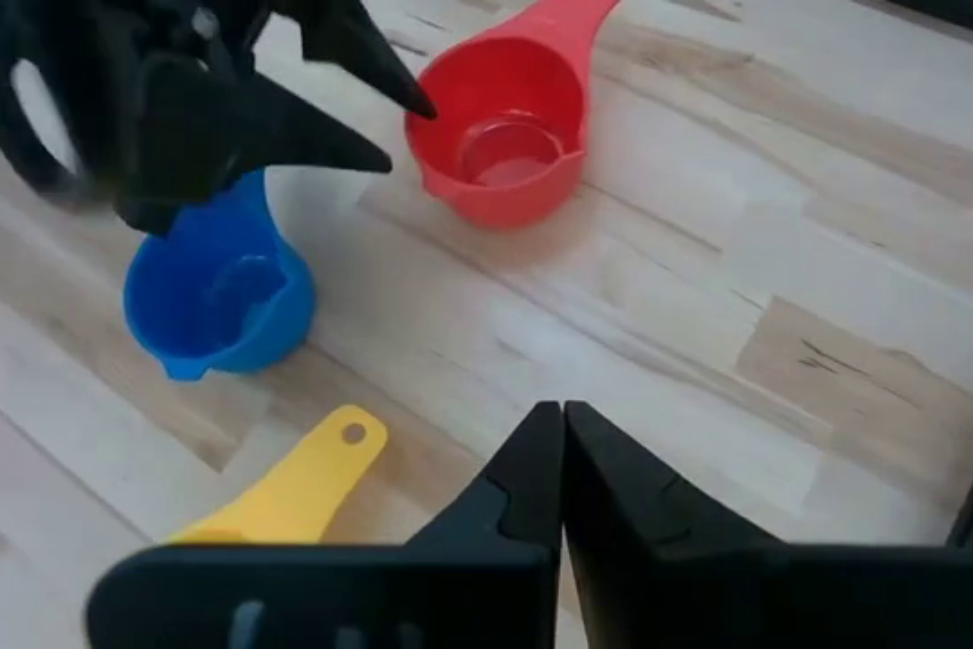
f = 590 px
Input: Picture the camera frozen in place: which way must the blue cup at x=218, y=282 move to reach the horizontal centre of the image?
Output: right
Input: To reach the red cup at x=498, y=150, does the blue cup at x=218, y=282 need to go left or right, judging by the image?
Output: right
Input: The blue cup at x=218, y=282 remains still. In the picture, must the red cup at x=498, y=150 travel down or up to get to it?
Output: down
